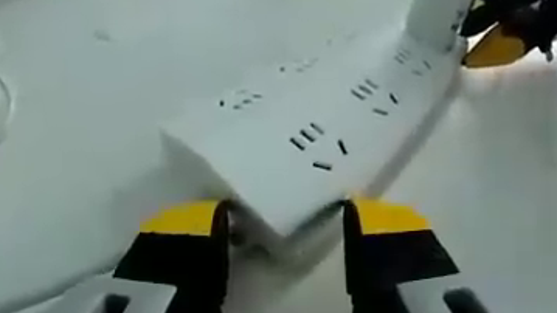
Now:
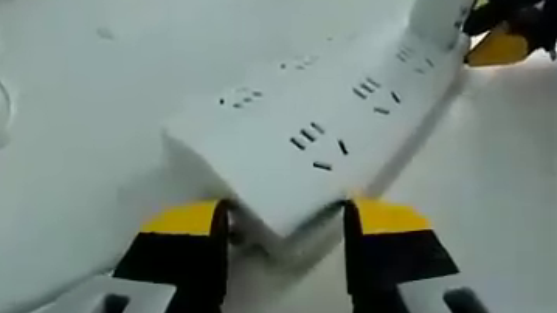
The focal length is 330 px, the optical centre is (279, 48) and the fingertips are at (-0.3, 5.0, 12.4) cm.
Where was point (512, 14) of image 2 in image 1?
[508, 15]
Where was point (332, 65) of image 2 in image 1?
[331, 67]
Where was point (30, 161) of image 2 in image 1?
[28, 155]
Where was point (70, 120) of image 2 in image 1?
[68, 115]
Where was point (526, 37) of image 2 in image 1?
[523, 39]
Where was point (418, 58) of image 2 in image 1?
[415, 60]
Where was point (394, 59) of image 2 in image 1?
[392, 61]
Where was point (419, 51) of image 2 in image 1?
[417, 54]
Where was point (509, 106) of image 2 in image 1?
[508, 107]
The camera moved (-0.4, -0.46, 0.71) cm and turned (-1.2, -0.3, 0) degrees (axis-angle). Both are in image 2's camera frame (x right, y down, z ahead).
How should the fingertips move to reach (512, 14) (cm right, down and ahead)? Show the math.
In image 1: (508, 15)
Lens distortion: too large to triangulate
Estimated depth ≈ 19.4 cm
Right of the camera ≈ 16.9 cm
Down from the camera ≈ -2.5 cm
Offset = (right, down, depth) - fingertips = (16.9, -2.5, 19.4) - (-0.3, 5.0, 12.4) = (17.2, -7.5, 7.0) cm
Between the fingers? no
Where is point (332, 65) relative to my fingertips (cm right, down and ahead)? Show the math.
In image 1: (331, 67)
Lens distortion: small
Without the rotation = (331, 67) rotated by (1.2, 0.3, 0) degrees = (333, 60)
Disparity in y = 60 - 65 = -5 px, too small to triangulate
Estimated depth ≈ 16.2 cm
Right of the camera = (x - centre x) × depth / focal length = (332 - 279) × 16.2 / 330 = 2.6 cm
Down from the camera = (y - centre y) × depth / focal length = (65 - 48) × 16.2 / 330 = 0.8 cm
Offset = (right, down, depth) - fingertips = (2.6, 0.8, 16.2) - (-0.3, 5.0, 12.4) = (2.9, -4.2, 3.8) cm
Between the fingers? no
